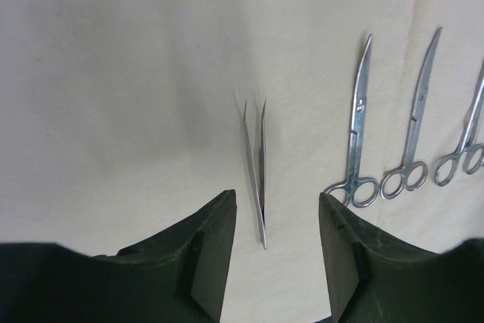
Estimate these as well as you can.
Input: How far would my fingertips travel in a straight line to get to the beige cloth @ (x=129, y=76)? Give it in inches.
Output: 3.7 in
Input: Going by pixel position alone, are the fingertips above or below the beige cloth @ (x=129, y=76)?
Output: below
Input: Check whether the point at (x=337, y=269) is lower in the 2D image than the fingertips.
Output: yes
